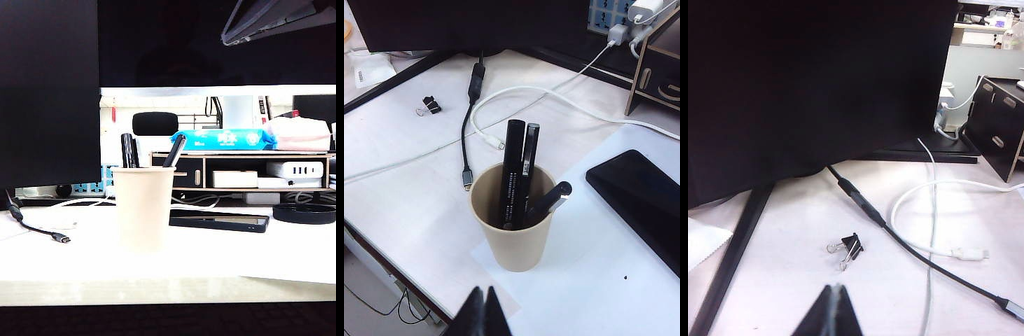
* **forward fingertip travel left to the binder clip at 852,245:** 17.6 cm
